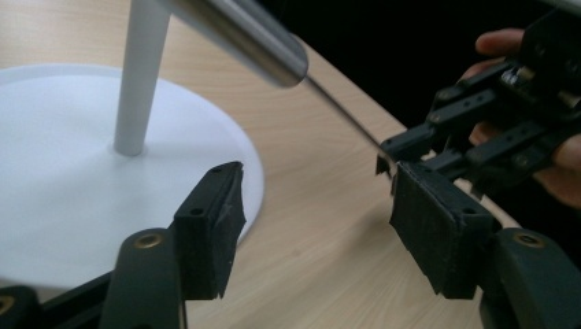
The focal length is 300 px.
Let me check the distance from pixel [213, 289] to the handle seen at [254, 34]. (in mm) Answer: 66mm
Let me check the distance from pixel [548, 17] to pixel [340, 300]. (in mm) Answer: 211mm
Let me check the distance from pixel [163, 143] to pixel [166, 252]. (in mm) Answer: 182mm
